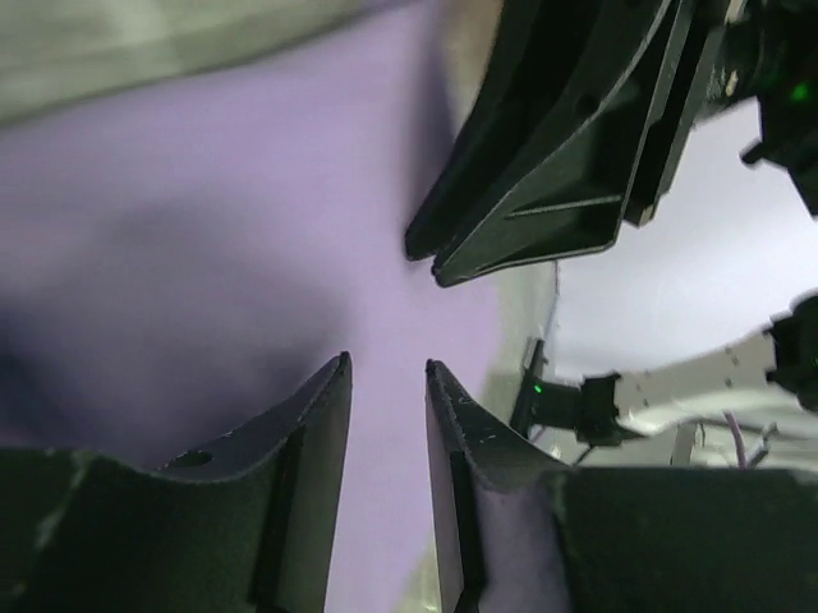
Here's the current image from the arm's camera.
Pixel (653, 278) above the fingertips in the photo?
yes
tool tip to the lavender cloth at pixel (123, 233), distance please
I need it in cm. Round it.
8 cm
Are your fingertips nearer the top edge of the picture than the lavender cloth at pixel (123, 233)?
no
